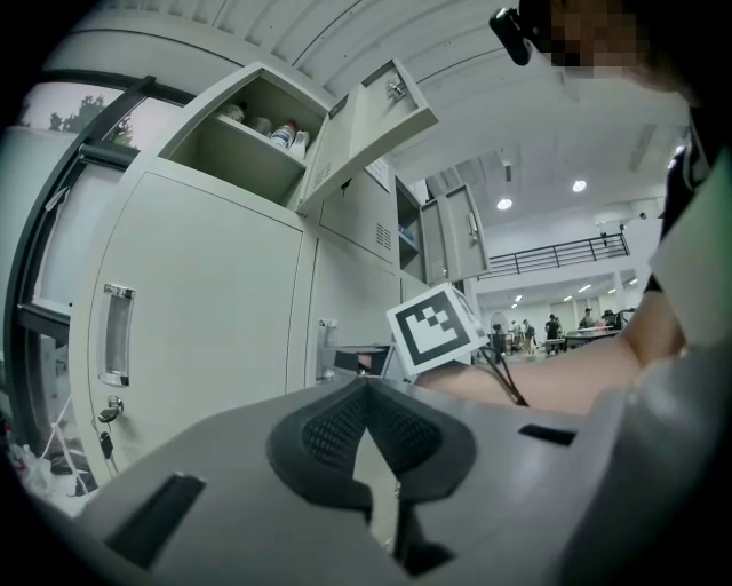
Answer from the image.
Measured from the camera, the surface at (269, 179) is 394 mm away.
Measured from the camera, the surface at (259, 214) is 226 mm away.
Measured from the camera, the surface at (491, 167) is 3340 mm away.
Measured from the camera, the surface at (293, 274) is 262 mm away.
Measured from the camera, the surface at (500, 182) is 3664 mm away.
